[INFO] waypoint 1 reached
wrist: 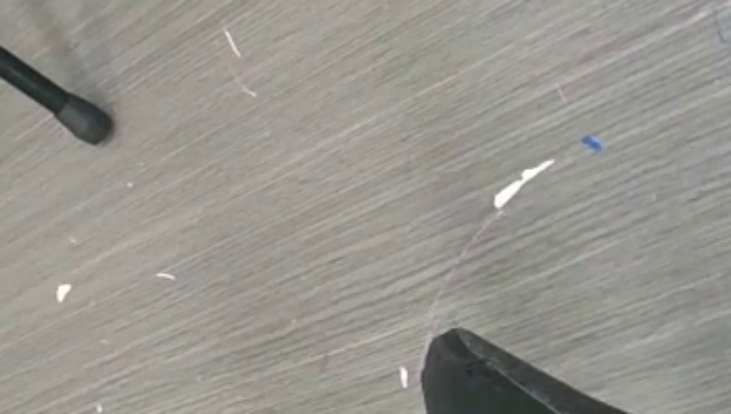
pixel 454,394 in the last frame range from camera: 5.4 inches
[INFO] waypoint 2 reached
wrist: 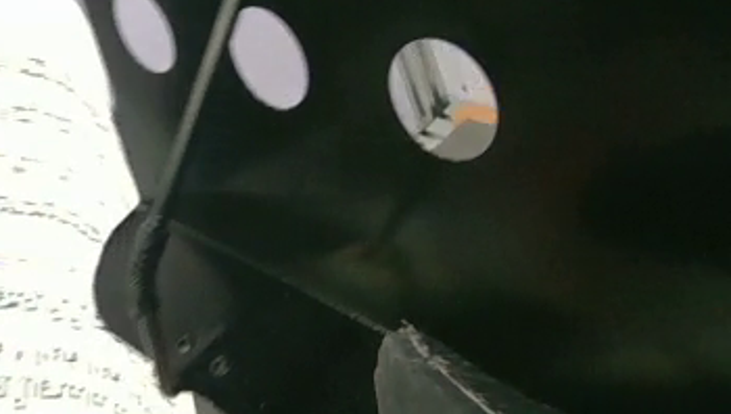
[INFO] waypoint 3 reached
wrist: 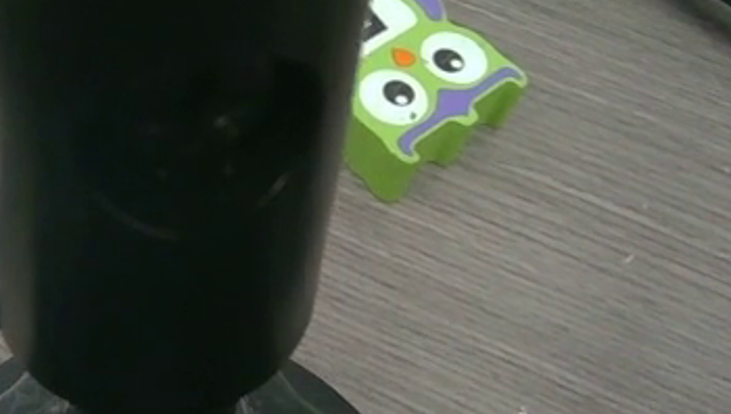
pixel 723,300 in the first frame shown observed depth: 13.3 inches
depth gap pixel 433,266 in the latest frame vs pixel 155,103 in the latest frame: 6.5 inches
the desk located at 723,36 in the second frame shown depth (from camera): 4.6 inches
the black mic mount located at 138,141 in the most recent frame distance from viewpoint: 2.6 inches
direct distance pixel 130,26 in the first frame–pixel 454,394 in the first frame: 13.9 inches
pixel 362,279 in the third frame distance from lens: 8.8 inches
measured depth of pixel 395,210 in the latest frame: 9.3 inches
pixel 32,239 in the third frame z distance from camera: 2.9 inches
